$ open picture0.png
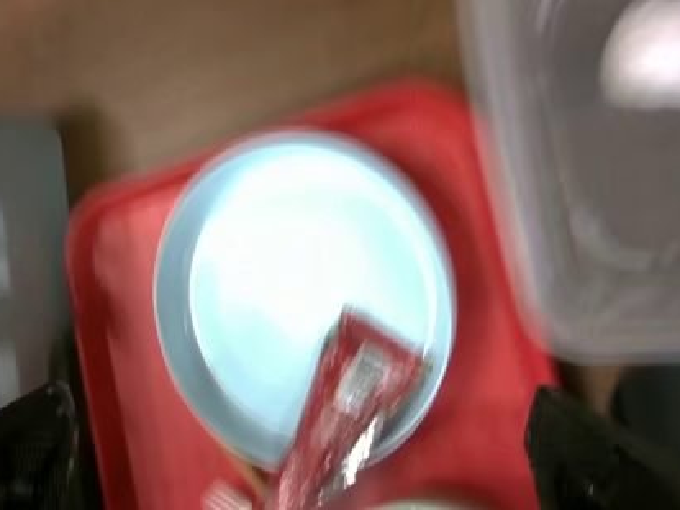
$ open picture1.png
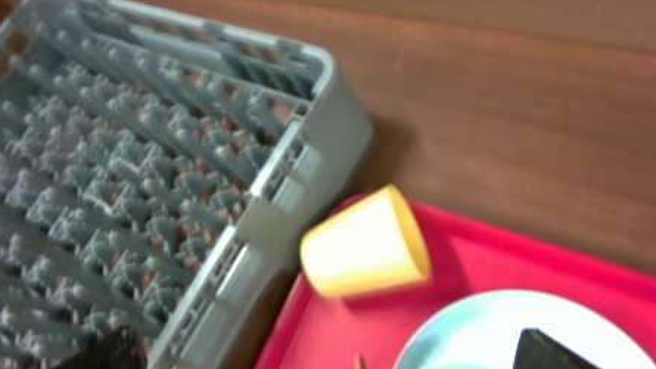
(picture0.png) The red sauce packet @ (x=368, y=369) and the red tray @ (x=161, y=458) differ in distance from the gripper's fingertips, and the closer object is the red sauce packet.
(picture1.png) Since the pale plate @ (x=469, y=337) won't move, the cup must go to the right in the image to meet it.
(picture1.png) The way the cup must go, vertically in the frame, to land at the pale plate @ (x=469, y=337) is down.
